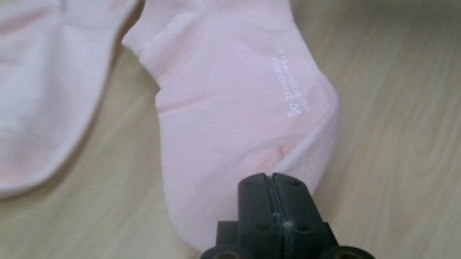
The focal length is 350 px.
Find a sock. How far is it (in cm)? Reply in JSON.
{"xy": [245, 99], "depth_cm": 17.4}
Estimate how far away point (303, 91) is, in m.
0.17
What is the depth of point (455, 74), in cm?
22.3
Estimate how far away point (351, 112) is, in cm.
20.5
